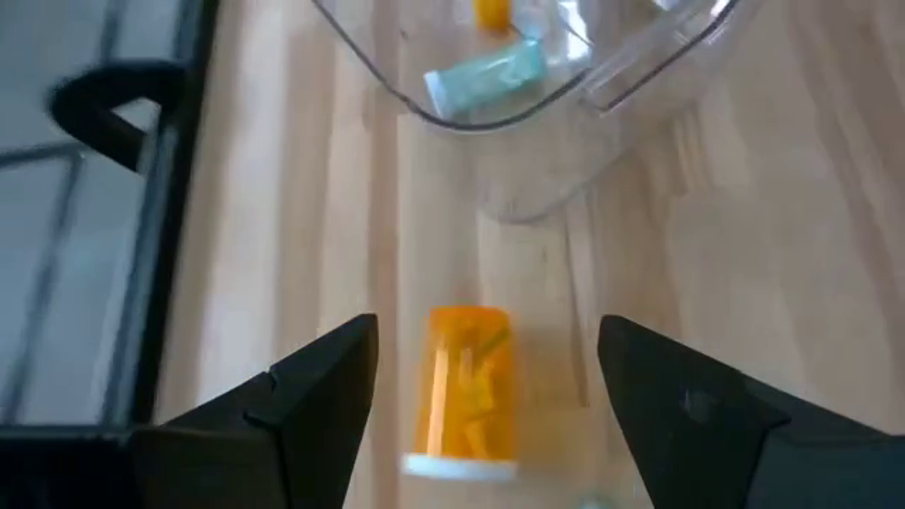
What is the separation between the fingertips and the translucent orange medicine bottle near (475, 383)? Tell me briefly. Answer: 0.078 metres in a straight line.
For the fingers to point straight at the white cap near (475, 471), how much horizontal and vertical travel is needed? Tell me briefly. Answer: Roughly 0.003 metres left and 0.079 metres down.
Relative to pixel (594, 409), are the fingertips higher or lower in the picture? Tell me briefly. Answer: The fingertips are higher in the picture.
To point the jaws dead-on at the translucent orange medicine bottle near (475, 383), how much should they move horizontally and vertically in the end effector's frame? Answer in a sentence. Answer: The gripper should go 0.002 metres left and 0.054 metres down.
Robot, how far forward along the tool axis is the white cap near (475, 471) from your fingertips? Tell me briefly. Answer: Something like 0.037 metres.
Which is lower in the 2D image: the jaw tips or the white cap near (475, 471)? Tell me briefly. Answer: In the 2D image, the white cap near (475, 471) appears lower than the jaw tips.
